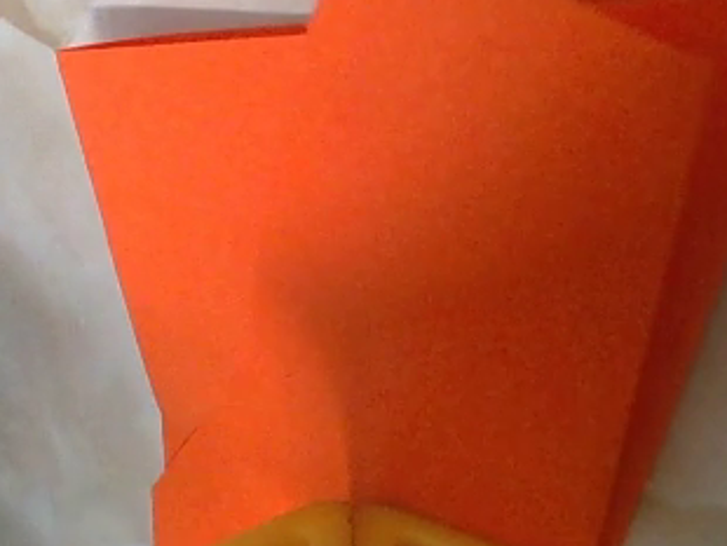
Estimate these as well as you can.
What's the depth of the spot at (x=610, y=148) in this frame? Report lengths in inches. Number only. 2.4
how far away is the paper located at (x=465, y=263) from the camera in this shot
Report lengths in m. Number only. 0.073
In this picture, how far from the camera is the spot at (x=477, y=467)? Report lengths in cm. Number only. 8.0
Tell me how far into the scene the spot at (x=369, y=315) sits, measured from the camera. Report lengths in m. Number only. 0.082
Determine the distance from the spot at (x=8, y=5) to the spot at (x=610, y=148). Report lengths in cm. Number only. 8.6
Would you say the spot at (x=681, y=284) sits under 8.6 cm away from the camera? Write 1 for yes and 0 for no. 1
